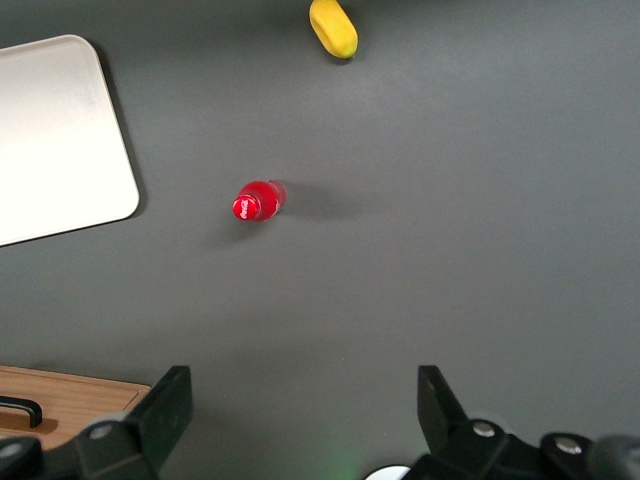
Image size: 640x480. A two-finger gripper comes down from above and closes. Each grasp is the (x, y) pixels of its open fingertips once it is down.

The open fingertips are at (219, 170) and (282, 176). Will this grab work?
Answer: No

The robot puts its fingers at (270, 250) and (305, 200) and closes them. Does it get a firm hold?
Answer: No

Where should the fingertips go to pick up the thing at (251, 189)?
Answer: [[239, 233], [268, 179]]

